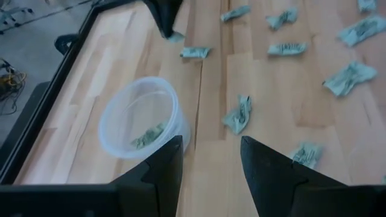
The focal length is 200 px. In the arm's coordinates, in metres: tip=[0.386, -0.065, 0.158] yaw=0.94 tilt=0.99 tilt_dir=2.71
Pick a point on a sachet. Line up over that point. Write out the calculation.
Sachet: pixel (147, 136)
Going straight down, the gripper lands at: (239, 197)
Gap right in the picture ≈ -0.116 m
Gap up in the picture ≈ 0.081 m
Picture right, in the arm's axes = (cos(yaw), sin(yaw)) = (cos(0.94), sin(0.94)) = (0.590, 0.808)
Picture up, in the arm's axes = (-sin(yaw), cos(yaw)) = (-0.808, 0.590)
Move = gap right × picture right + gap up × picture up = -0.116 × (0.590, 0.808) + 0.081 × (-0.808, 0.590) = (-0.134, -0.046) m
Target = tip + move = (0.386, -0.065) + (-0.134, -0.046) = (0.252, -0.111) m
Distance to move = √((-0.134)² + (-0.046)²) = 0.142 m
Lined up to begin with (within 0.02 m)? 0.142 ≥ 0.02, so no
